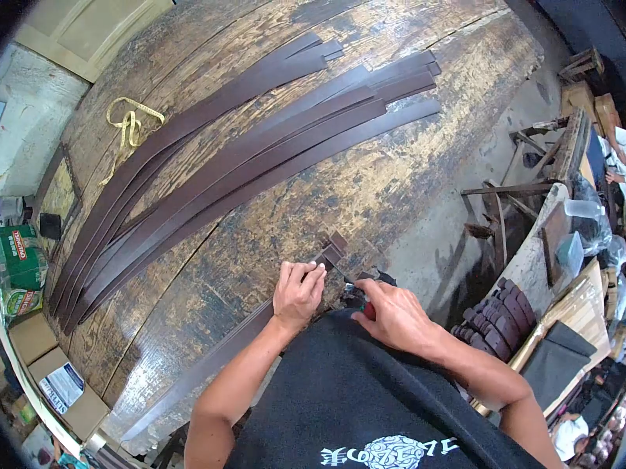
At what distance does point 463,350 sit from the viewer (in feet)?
0.809

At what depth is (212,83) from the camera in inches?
16.22

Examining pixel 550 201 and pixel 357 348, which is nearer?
pixel 357 348

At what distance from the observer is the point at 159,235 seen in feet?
1.445

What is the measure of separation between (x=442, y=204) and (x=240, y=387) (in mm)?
1369

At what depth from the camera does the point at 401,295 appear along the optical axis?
297mm

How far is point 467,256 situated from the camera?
1.288 metres

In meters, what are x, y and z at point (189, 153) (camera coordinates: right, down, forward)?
(-0.256, -0.167, 0.431)

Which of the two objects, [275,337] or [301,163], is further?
[301,163]

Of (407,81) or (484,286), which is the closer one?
(407,81)

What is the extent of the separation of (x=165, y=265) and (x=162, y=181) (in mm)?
181

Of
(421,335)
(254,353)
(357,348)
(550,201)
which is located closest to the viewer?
(421,335)

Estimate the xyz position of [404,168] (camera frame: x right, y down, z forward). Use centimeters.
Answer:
(18.9, -13.9, 46.3)

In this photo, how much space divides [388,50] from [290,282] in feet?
1.831

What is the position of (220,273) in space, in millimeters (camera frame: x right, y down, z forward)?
(-190, 79, 465)

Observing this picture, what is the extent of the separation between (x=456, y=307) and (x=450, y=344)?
52.49 inches

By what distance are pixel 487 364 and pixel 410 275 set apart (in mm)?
1122

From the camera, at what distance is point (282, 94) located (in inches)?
16.90

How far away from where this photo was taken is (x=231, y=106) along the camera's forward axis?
1.390 feet

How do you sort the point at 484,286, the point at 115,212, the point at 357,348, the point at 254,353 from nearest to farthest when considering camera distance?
the point at 357,348 < the point at 254,353 < the point at 115,212 < the point at 484,286

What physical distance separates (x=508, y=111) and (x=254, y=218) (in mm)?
1950

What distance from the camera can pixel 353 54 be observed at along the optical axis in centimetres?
42.5

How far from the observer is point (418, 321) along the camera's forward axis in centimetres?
27.2
